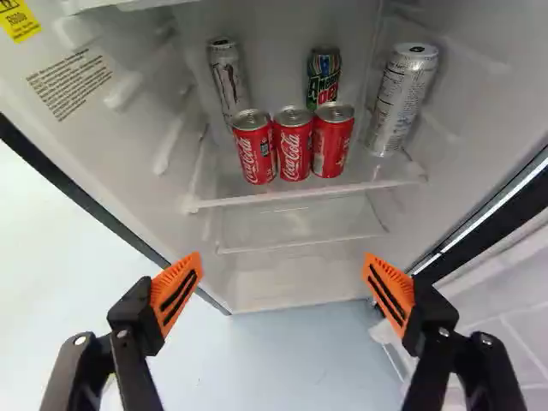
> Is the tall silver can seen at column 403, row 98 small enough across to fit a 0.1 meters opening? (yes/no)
yes
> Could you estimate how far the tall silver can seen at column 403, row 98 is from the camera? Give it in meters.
Estimated at 0.285 meters.
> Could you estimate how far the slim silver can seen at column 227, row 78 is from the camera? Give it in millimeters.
Looks like 349 millimeters.
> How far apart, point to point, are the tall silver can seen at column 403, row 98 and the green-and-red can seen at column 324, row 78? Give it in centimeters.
Around 16.8 centimeters, point to point.
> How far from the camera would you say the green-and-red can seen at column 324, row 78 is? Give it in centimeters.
The camera is 38.8 centimeters from the green-and-red can seen at column 324, row 78.
